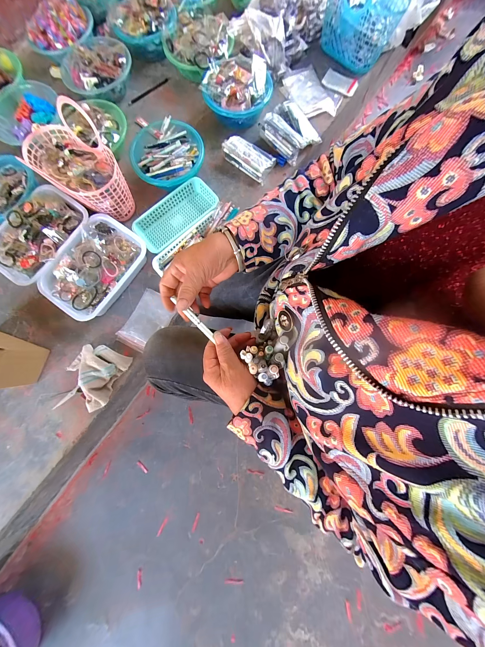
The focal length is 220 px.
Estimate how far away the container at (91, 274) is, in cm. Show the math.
Edges: (127, 228), (60, 309)
Physical size: about 31.8 cm
Apparent size = sqrt((127 - 60)^2 + (309 - 228)^2) = 105 px
Depth = focal length * physical size / apparent size = 220 * 31.8 / 105 = 66.6 cm
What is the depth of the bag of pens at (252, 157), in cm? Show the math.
Edges: (223, 142), (268, 172)
Physical size: about 18.2 cm
Apparent size = sqrt((268 - 223)^2 + (172 - 142)^2) = 54 px
Depth = focal length * physical size / apparent size = 220 * 18.2 / 54 = 74.1 cm
